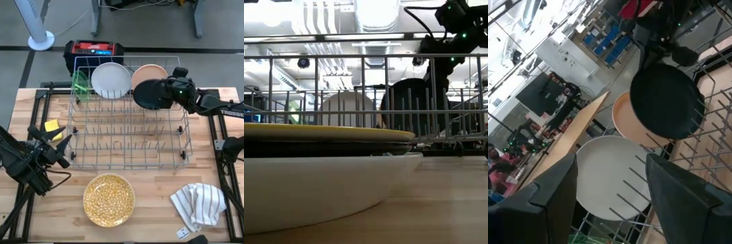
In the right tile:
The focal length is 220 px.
1. Checking: how far is the white plate at <606, 178> from my camera right now?
The camera is 19.6 inches from the white plate at <606, 178>.
2. Where does the white plate at <606, 178> lie vertically with respect to the gripper's line of approach, according to the wrist camera?
It's 9.0 inches down.
